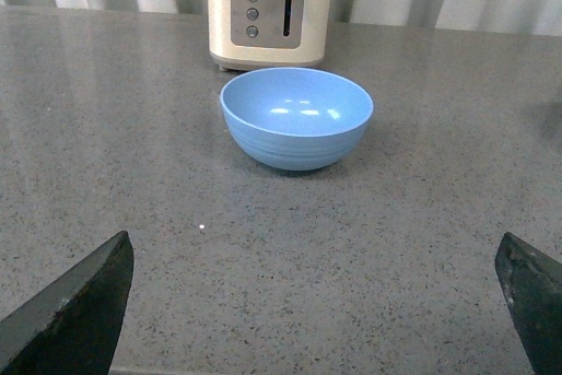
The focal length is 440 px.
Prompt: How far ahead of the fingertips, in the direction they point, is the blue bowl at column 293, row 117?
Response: 330 millimetres

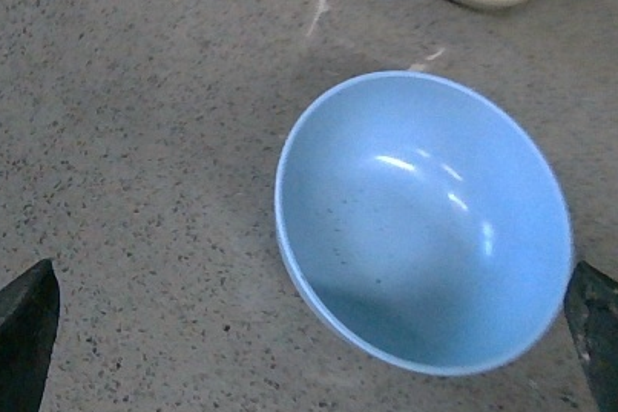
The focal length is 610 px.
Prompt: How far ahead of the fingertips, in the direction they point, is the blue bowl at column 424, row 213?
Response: 171 millimetres

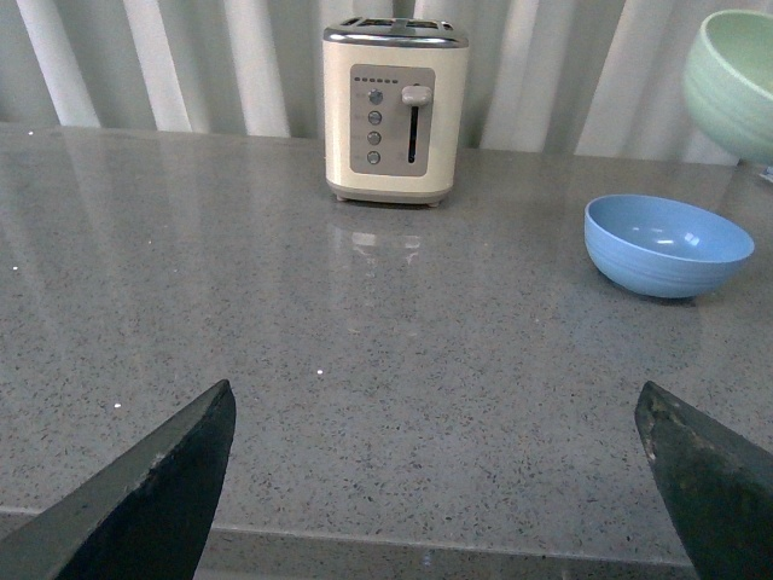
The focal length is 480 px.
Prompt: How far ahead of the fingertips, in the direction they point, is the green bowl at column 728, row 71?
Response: 237 millimetres

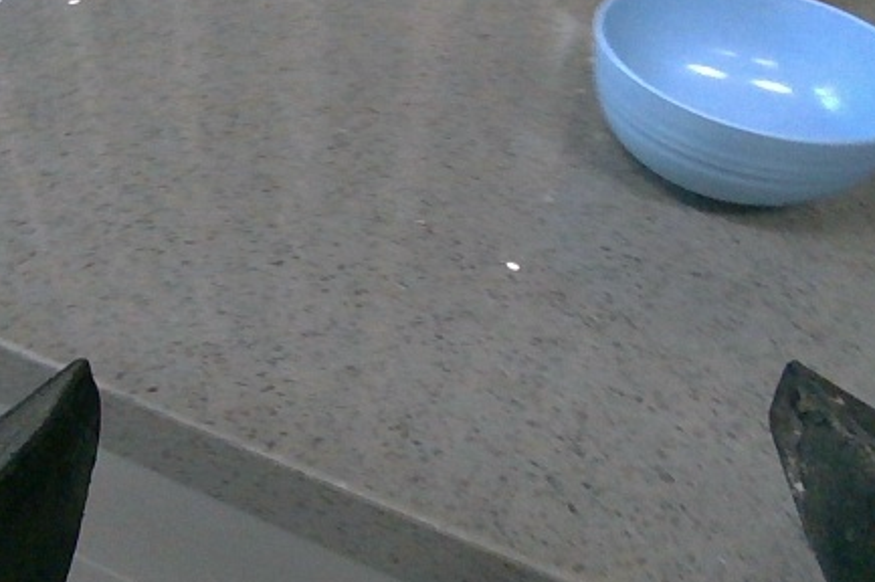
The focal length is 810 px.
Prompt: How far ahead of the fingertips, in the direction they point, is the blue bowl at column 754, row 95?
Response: 296 millimetres

